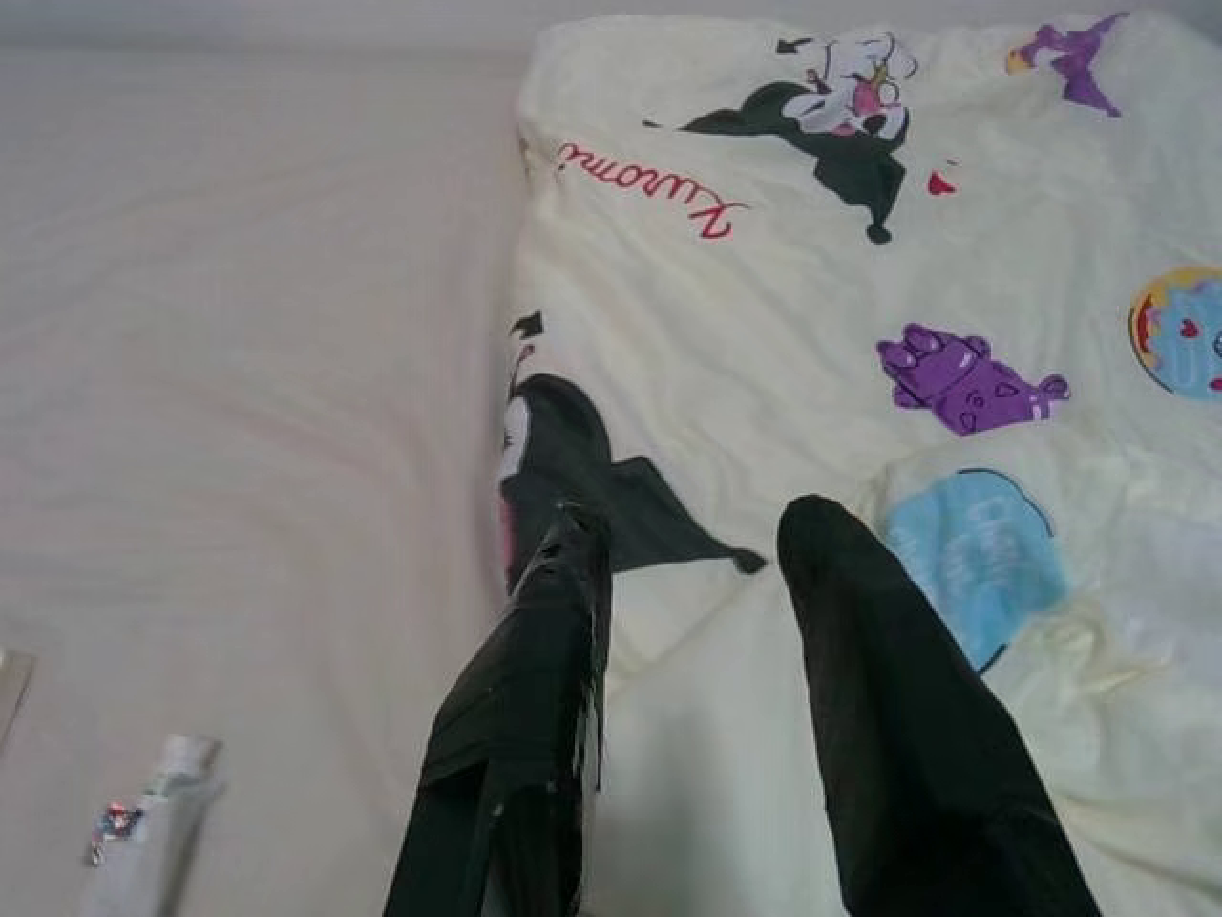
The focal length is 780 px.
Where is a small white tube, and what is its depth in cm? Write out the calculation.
Pixel: (153, 830)
Opposite edges: (102, 812), (196, 844)
Span in pixels = √((196 - 102)² + (844 - 812)²) = 99 px
Real span ≈ 2.9 cm
Distance = focal length × real span / span in pixels = 780 × 2.9 / 99 = 22.8 cm
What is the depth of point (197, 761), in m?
0.23
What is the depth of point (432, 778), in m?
0.07
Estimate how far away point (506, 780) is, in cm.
6.1
